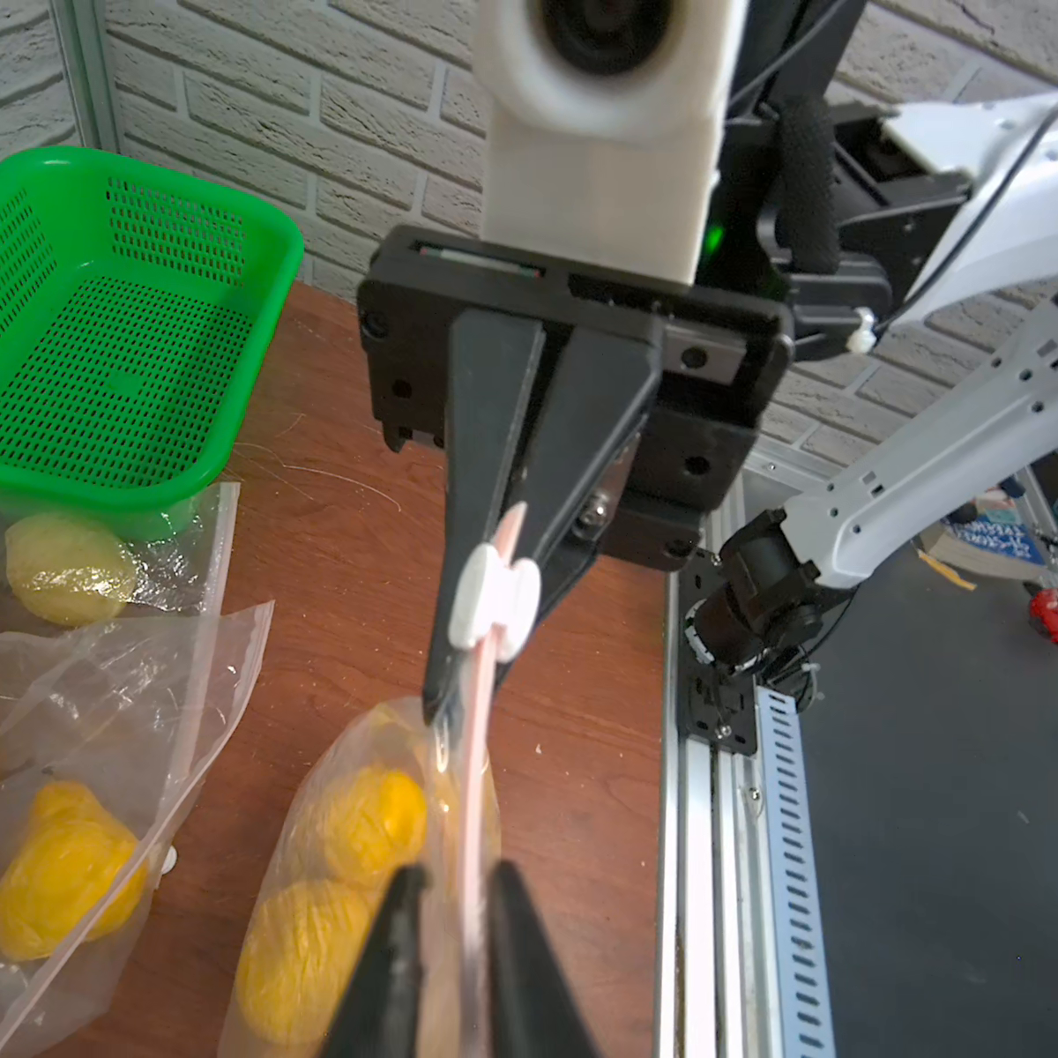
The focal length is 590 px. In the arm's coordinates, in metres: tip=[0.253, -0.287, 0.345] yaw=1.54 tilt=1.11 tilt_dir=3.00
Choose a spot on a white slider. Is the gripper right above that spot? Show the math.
White slider: at (491, 600)
Going straight down, the gripper lands at: (337, 975)
Error right in the image ≈ 0.000 m
Error up in the image ≈ 0.037 m
Image right, in the arm's axes = (cos(yaw), sin(yaw)) = (cos(1.54), sin(1.54)) = (0.031, 1.000)
Image up, in the arm's axes = (-sin(yaw), cos(yaw)) = (-1.000, 0.031)
Move = error right * image right + error up * image up = 0.000 * (0.031, 1.000) + 0.037 * (-1.000, 0.031) = (-0.037, 0.001) m
Goal = tip + move = (0.253, -0.287) + (-0.037, 0.001) = (0.216, -0.286) m
Distance to move = sqrt((-0.037)^2 + 0.001^2) = 0.037 m
Lined up (within 0.02 m)? 0.037 >= 0.02, so no
